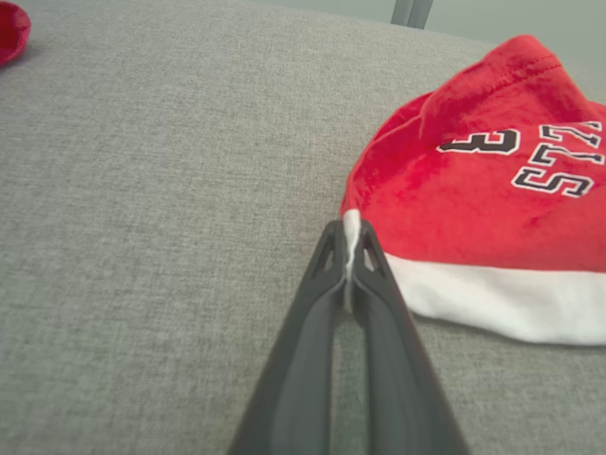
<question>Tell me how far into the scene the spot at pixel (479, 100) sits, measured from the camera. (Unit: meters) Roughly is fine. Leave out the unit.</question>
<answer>0.13</answer>
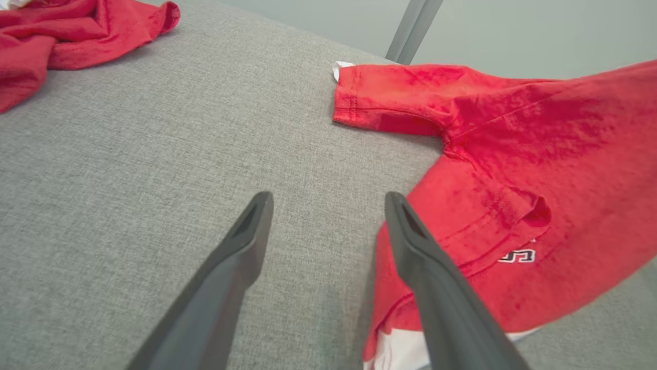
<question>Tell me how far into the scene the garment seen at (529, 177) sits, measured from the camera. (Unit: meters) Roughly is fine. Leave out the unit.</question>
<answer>0.19</answer>
